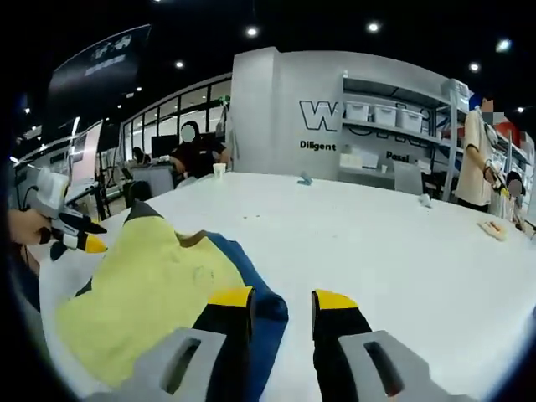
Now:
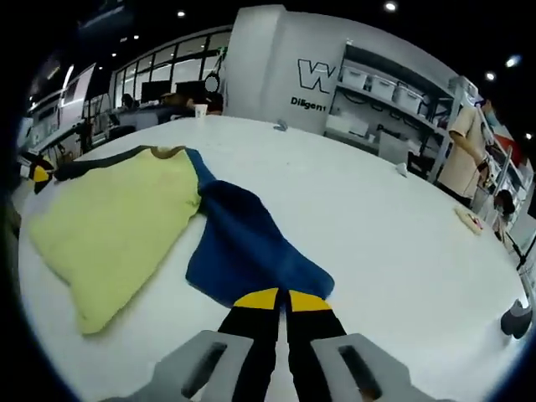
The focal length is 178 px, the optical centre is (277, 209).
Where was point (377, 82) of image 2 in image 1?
[379, 111]
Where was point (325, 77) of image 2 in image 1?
[328, 115]
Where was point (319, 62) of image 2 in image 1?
[320, 101]
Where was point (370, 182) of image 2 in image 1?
[407, 229]
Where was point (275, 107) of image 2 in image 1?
[285, 154]
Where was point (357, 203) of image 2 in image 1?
[406, 260]
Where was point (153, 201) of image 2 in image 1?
hidden
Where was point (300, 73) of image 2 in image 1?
[303, 115]
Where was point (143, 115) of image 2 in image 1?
[156, 171]
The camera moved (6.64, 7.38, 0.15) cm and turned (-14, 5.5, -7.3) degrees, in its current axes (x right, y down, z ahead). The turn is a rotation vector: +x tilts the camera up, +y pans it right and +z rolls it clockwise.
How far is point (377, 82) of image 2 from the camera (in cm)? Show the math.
Match in image 1: (379, 111)
Lens distortion: too large to triangulate
Estimated depth ≈ 133.6 cm
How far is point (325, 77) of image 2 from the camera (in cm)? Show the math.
Match in image 1: (328, 115)
Lens distortion: too large to triangulate
Estimated depth ≈ 190.2 cm
